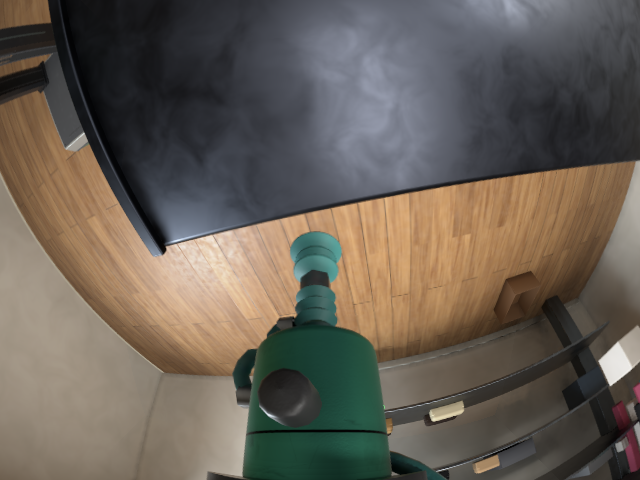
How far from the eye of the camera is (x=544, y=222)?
1.399m

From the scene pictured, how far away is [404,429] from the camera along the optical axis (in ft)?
5.997

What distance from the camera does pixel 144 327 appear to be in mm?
2087

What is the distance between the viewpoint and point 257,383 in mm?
62

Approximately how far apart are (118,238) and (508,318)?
3.243 metres

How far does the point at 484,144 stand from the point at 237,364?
0.382 metres

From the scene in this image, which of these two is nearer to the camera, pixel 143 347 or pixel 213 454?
pixel 213 454

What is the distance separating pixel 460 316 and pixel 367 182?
218.4 centimetres

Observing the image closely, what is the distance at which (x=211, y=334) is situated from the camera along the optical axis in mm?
2081

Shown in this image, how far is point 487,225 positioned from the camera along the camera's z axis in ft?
4.638

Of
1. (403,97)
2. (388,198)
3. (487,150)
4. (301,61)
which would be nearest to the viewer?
(301,61)

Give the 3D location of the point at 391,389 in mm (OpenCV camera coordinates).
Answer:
(702, 1468, 2186)

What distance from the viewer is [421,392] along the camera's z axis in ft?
6.795

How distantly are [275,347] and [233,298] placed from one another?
1.848 m

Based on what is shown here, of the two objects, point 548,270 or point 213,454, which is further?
point 213,454

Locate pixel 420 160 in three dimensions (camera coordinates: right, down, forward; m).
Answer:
(0.133, -0.106, 0.315)

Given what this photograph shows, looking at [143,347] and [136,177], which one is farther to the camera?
[143,347]

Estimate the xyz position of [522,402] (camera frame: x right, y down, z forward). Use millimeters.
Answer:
(1944, 1560, 1591)

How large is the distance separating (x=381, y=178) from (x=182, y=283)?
176.7 cm

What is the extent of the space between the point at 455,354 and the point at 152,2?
3.038 metres

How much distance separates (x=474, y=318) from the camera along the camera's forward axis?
2.049 meters

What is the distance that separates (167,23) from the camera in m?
0.193

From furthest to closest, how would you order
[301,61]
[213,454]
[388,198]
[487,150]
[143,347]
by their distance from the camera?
[143,347] > [213,454] > [388,198] > [487,150] > [301,61]
